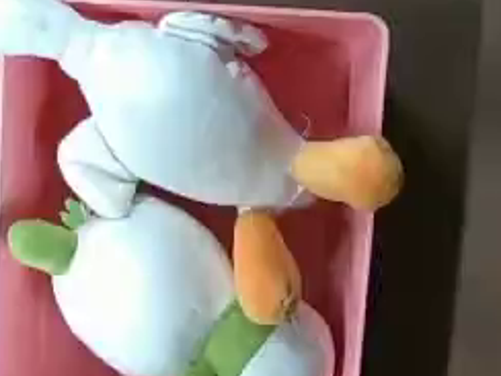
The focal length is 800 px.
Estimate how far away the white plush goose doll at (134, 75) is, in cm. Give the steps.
Real size ≈ 12.9 cm
Edges: (60, 161), (189, 13)
Size in pixels = √((189 - 60)² + (161 - 13)²) = 196 px
Distance = focal length · real size / size in pixels = 800 · 12.9 / 196 = 52.7 cm
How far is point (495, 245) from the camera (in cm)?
59.9
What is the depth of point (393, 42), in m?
0.586
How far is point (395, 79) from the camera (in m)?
0.589
